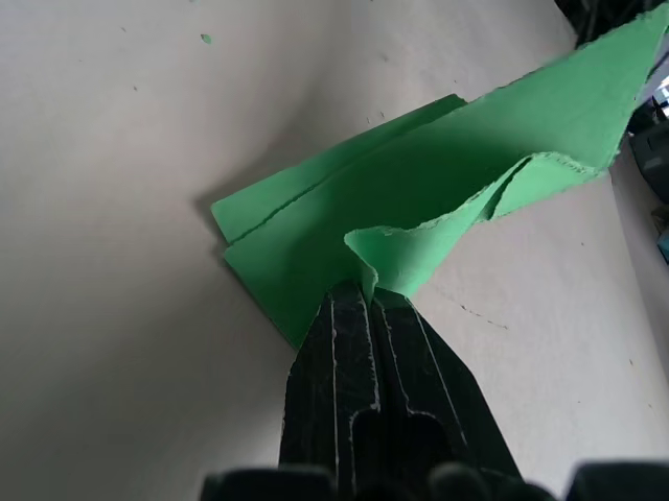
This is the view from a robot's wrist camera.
The 3D distance between the spot at pixel <651, 421> and the spot at pixel <68, 189> comes to 29.5 centimetres.
The spot at pixel <651, 421> lies at roughly 22.8 centimetres from the camera.
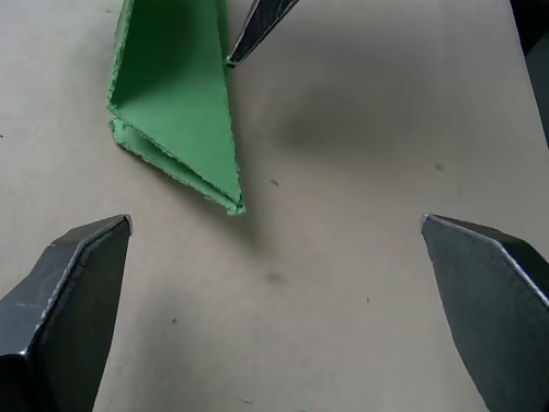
The 3D distance between the paper at <173, 83> and the spot at pixel <44, 258> comes to 7.8 centimetres.
The paper at <173, 83> lies at roughly 13.1 centimetres from the camera.
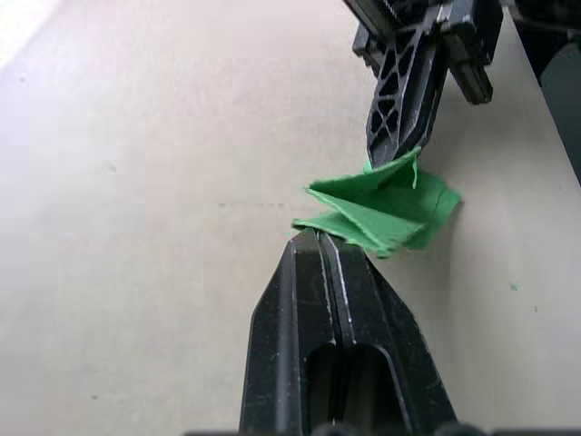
The 3D distance between the spot at pixel <17, 386> and the spot at pixel <553, 272> comes to 22.3 centimetres.
The spot at pixel <462, 231> lies at roughly 17.2 centimetres from the camera.
